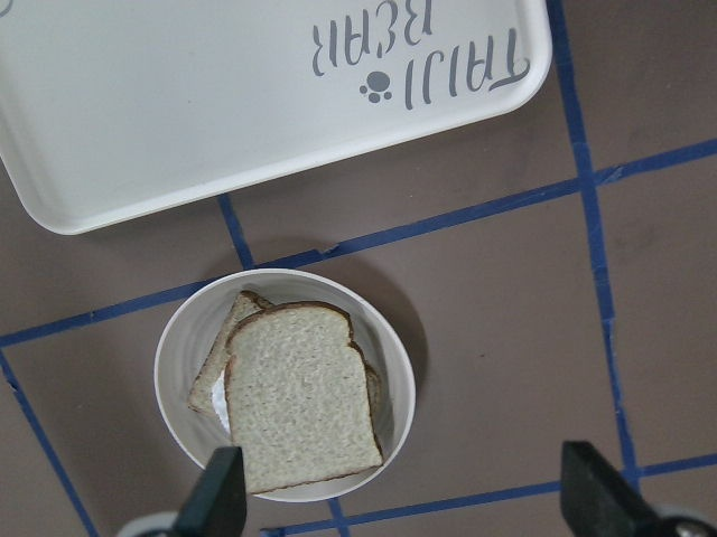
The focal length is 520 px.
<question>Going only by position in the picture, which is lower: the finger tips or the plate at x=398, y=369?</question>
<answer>the finger tips</answer>
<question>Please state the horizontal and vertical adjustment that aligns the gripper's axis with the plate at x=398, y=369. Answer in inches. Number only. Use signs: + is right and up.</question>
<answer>[0.6, -1.5]</answer>
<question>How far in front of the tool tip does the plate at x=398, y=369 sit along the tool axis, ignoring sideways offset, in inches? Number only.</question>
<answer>8.8</answer>
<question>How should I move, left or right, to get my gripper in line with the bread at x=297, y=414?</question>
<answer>left</answer>
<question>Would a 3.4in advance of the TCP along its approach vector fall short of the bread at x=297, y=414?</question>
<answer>yes</answer>
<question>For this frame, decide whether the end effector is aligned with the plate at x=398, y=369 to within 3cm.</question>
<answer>no</answer>
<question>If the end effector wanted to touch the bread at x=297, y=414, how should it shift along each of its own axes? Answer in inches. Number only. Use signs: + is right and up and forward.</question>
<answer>[-2.3, -2.6, 8.2]</answer>
